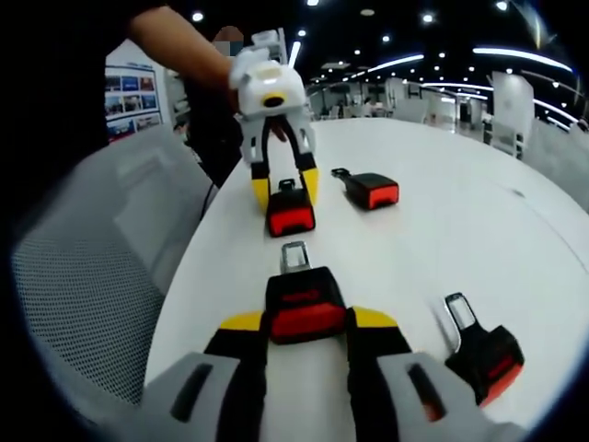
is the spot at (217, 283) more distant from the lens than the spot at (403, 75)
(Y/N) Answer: N
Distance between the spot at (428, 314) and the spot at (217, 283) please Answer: approx. 7.0 inches
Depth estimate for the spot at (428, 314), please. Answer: approx. 4.2 inches
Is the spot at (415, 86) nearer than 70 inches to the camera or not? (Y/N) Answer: N
